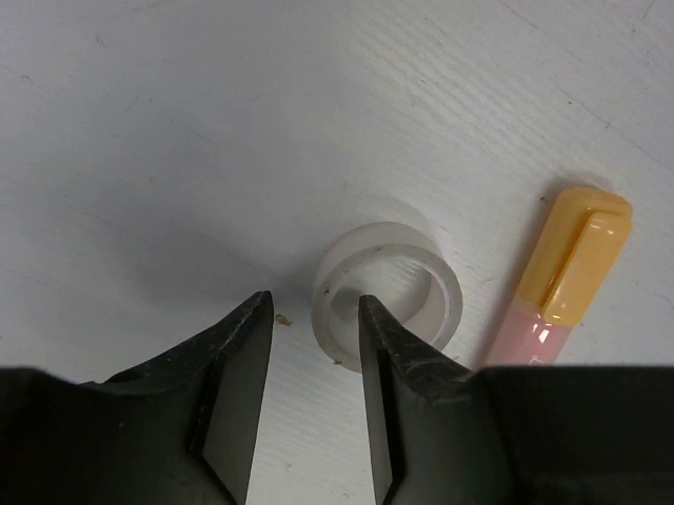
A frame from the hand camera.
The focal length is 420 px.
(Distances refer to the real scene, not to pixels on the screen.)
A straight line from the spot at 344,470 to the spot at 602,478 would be 7.3 inches long.
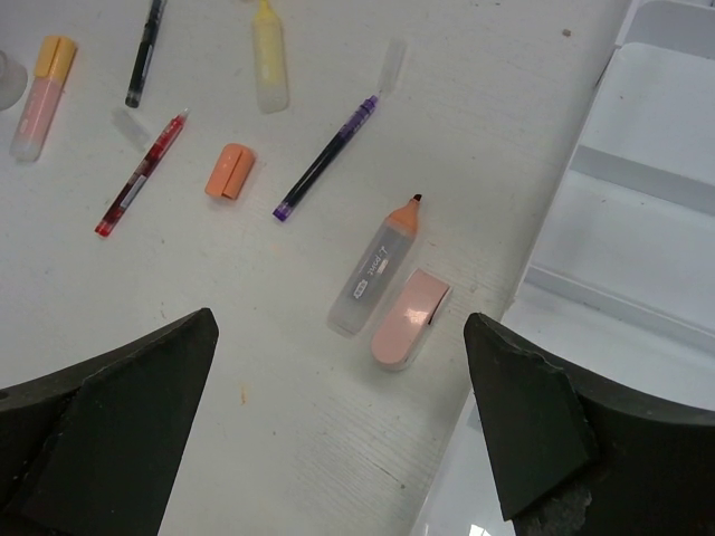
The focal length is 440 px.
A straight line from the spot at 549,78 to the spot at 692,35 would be 3.3 inches long.
